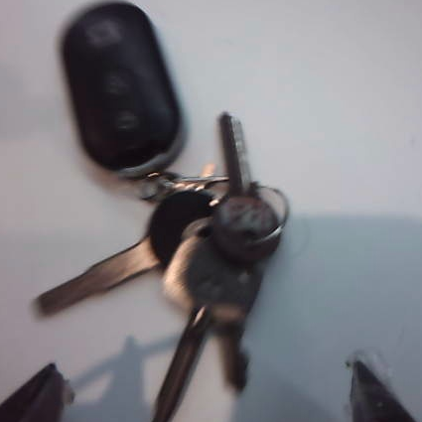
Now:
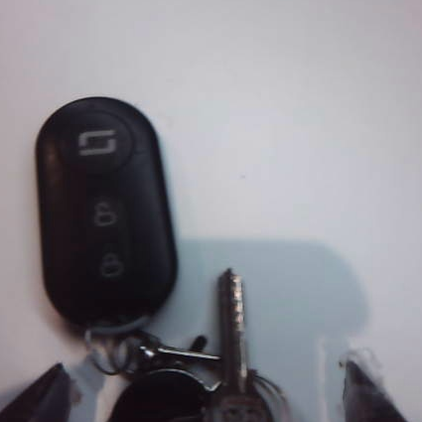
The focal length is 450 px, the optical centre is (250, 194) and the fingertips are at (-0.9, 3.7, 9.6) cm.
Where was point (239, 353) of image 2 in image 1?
[239, 168]
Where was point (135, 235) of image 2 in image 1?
[141, 95]
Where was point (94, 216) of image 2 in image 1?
[107, 86]
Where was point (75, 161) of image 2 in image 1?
[87, 49]
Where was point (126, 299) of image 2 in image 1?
[142, 142]
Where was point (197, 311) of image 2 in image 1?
[205, 152]
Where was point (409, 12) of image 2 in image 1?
out of view
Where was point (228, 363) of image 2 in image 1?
[232, 177]
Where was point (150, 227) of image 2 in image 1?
[152, 88]
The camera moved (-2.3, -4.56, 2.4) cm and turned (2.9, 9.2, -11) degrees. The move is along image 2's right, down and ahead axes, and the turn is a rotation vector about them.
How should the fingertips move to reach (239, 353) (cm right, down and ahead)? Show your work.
In image 1: (239, 168)
Lens distortion: small
With the camera's turn undone = (239, 168) rotated by (-2.9, -9.2, 11) degrees = (169, 182)
Shift in y = 182 - 353 = -171 px
Pixels from centre = 182 - 194 = -12 px
Depth = (focal length * move down - pixels from centre * move ahead) / shift = (450 * (-4.56) - (-12) * 2.4) / (-171) = (-2052 - (-28.8)) / (-171) = -2023.2 / (-171) = 11.8 cm
Right of the camera = (x - centre x) * depth / focal length = (239 - 250) * 11.8 / 450 = -0.3 cm
Down from the camera = (y - centre y) * depth / focal length = (353 - 194) * 11.8 / 450 = 4.2 cm
Offset = (right, down, depth) - fingertips = (-0.3, 4.2, 11.8) - (-0.9, 3.7, 9.6) = (0.6, 0.5, 2.2) cm
Between the fingers? no
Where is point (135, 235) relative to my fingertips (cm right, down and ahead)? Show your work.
In image 1: (141, 95)
Lens distortion: small
With the camera's turn undone = (141, 95) rotated by (-2.9, -9.2, 11) degrees = (83, 87)
Shift in y = 87 - 235 = -148 px
Pixels from centre = 87 - 194 = -107 px
Depth = (focal length * move down - pixels from centre * move ahead) / shift = (450 * (-4.56) - (-107) * 2.4) / (-148) = (-2052 - (-256.8)) / (-148) = -1795.2 / (-148) = 12.1 cm
Right of the camera = (x - centre x) * depth / focal length = (135 - 250) * 12.1 / 450 = -3.1 cm
Down from the camera = (y - centre y) * depth / focal length = (235 - 194) * 12.1 / 450 = 1.1 cm
Offset = (right, down, depth) - fingertips = (-3.1, 1.1, 12.1) - (-0.9, 3.7, 9.6) = (-2.2, -2.6, 2.5) cm
Between the fingers? no
